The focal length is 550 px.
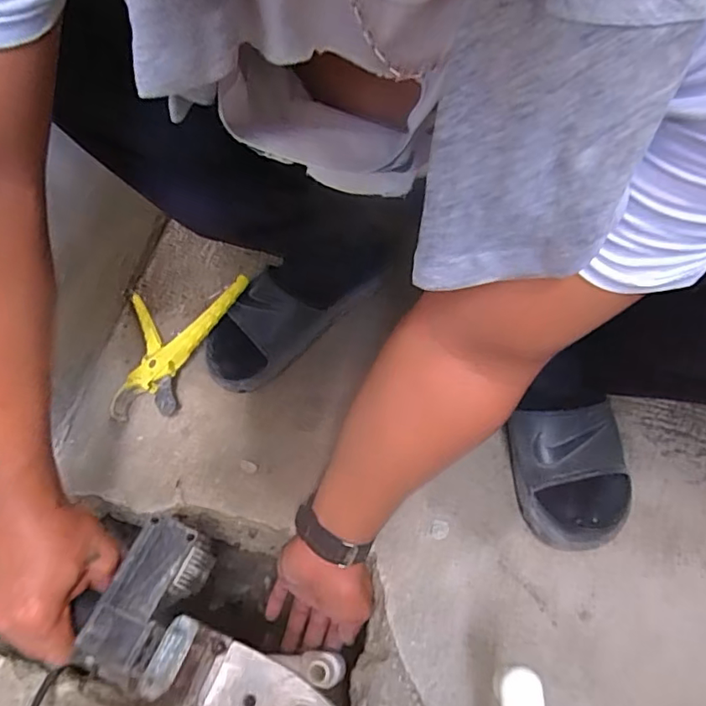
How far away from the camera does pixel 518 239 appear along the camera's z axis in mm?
243

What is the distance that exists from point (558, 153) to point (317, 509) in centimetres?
36.8

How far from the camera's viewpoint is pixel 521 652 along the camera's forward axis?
47.8cm

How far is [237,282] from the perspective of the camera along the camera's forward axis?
2.074ft

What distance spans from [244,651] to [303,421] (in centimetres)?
24.0

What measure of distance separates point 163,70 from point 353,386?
1.445ft

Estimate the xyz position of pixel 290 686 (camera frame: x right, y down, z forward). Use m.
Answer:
(-0.046, 0.247, 0.408)

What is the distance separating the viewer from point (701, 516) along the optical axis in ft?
1.768

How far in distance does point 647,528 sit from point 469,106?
0.478 meters

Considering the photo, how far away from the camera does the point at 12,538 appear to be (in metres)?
0.392

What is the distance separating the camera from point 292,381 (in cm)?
63.2

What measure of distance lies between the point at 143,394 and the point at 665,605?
0.561 m

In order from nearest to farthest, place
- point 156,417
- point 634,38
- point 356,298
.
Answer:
point 634,38
point 156,417
point 356,298

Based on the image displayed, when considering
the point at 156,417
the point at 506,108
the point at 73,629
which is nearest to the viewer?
the point at 506,108

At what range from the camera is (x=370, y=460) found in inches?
16.63

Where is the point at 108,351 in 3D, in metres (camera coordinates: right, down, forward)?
(-0.293, -0.002, 0.661)

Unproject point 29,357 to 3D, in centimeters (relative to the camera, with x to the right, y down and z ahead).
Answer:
(-21.3, 0.3, 36.4)

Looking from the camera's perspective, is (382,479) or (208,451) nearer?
(382,479)

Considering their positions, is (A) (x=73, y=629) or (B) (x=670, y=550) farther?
(B) (x=670, y=550)

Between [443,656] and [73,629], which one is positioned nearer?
[73,629]

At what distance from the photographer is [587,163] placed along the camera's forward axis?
19.5 centimetres

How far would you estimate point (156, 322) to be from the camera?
68.1 cm

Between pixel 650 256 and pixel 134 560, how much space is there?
414 mm
